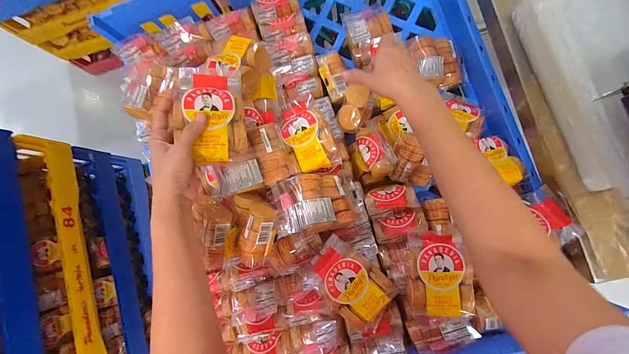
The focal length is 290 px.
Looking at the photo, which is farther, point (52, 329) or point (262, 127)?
point (52, 329)

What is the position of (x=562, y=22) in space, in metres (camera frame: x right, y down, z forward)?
(0.324, -0.203, 0.382)

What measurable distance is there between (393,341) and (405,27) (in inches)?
22.49

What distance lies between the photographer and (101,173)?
963mm

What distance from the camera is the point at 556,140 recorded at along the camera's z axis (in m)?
0.41

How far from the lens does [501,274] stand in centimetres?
28.2

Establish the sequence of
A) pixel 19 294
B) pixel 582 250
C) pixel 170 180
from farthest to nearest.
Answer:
pixel 19 294 → pixel 582 250 → pixel 170 180

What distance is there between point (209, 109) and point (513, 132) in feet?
1.55

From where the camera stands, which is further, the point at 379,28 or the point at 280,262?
the point at 379,28

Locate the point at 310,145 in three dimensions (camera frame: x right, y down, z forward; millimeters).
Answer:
(-7, -49, 457)

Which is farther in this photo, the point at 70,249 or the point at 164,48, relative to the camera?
the point at 70,249

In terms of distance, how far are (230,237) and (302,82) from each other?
29.6cm

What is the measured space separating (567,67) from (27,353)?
1087 millimetres

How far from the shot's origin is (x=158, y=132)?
1.224 feet

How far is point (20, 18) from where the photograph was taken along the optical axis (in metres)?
1.19

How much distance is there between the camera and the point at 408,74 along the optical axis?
1.197 feet

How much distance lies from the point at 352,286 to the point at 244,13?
518mm

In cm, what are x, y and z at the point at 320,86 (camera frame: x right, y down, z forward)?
(1.1, -16.6, 53.7)

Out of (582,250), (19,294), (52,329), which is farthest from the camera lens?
(52,329)

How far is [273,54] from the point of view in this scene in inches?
20.95

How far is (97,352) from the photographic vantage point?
752 millimetres

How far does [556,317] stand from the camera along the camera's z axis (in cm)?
24.2

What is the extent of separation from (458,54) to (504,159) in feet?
0.74
